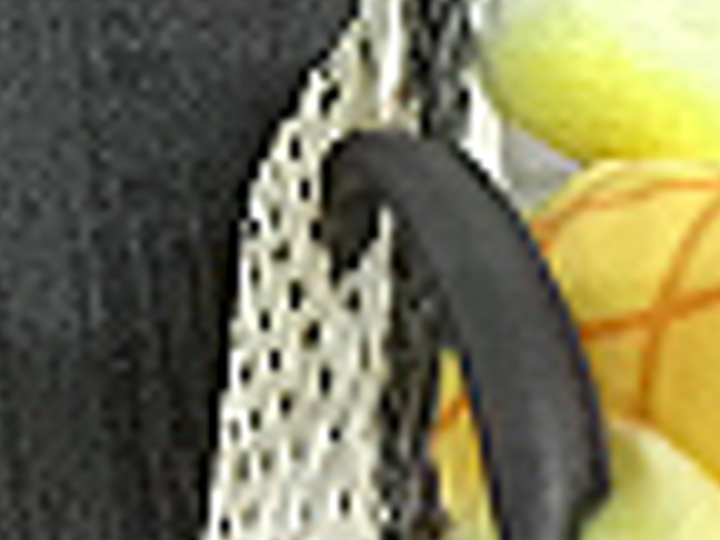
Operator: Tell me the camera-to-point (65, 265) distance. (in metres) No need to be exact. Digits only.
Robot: 0.31
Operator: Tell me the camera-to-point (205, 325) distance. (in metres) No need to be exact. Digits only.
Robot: 0.32
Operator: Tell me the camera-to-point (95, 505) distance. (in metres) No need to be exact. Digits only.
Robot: 0.30
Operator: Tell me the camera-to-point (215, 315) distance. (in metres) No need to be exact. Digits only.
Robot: 0.33
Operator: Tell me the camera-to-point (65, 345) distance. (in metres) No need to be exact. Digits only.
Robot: 0.31
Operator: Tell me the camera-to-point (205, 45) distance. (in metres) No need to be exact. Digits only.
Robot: 0.35
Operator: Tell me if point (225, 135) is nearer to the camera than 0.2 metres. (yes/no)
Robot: no
